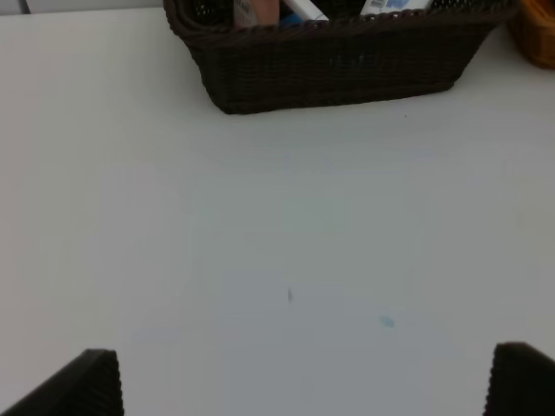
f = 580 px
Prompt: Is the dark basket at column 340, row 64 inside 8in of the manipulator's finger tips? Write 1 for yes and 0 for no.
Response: 0

